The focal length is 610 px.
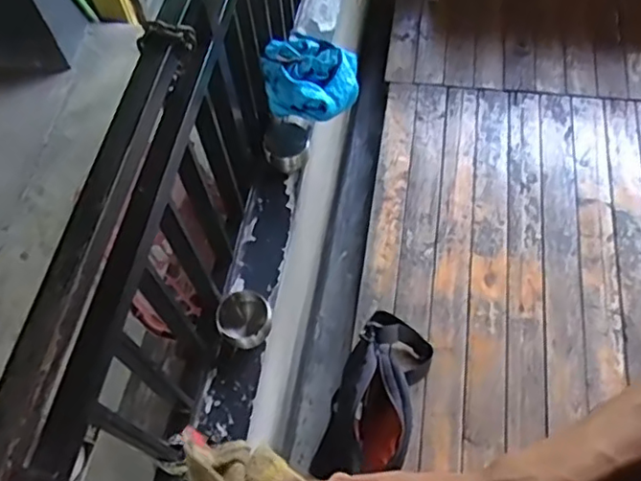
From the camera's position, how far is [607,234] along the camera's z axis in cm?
152.4

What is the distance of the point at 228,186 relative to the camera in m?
1.096

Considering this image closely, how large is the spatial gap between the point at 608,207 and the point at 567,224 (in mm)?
132

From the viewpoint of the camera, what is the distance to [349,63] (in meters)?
1.179

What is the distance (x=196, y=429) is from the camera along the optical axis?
102.9 cm

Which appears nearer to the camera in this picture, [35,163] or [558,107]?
[558,107]

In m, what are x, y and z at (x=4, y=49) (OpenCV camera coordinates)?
(-1.202, -0.727, 2.311)

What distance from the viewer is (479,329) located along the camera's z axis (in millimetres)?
1415

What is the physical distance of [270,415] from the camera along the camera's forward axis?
55.39 inches

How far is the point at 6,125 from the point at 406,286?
1675 millimetres

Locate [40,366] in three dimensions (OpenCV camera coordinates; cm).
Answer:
(-26.1, 11.8, 56.7)

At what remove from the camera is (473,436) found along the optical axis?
1292mm

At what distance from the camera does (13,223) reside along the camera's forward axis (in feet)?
7.081

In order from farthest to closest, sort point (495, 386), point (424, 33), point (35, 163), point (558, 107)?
point (35, 163), point (424, 33), point (558, 107), point (495, 386)

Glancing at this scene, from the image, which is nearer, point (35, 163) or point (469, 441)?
point (469, 441)

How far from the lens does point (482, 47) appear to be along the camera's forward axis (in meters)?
1.765

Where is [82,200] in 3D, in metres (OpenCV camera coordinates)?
(-0.258, -0.043, 0.660)

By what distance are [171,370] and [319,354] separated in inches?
14.29

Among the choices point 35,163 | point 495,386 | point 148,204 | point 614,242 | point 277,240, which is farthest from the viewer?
point 35,163

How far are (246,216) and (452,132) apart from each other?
73.1cm

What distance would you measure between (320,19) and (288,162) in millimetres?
427

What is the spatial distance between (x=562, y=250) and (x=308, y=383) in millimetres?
710

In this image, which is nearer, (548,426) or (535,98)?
(548,426)
